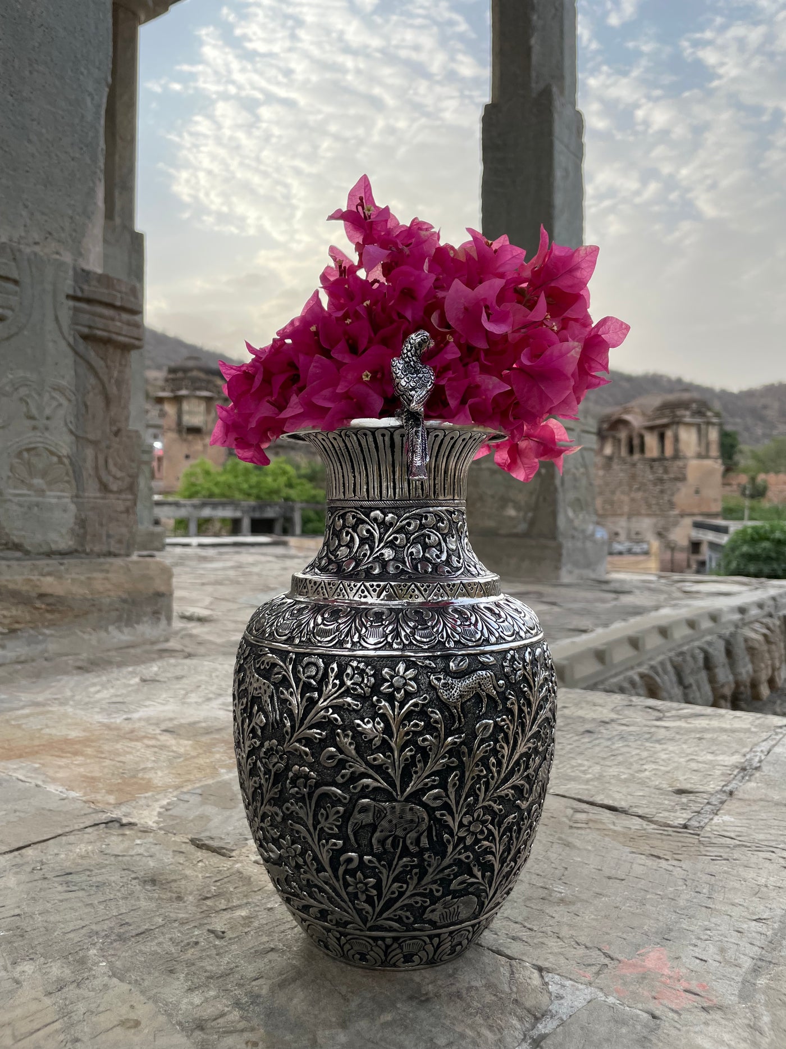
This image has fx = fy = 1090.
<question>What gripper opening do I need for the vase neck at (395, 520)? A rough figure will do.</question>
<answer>10 centimetres.</answer>
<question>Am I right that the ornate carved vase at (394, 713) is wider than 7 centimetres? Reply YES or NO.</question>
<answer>YES.</answer>
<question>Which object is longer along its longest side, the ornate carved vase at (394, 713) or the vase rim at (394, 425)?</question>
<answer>The ornate carved vase.</answer>
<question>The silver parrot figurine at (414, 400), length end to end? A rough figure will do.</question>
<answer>8 centimetres.</answer>
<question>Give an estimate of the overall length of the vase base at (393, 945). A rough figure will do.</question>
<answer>9 centimetres.</answer>
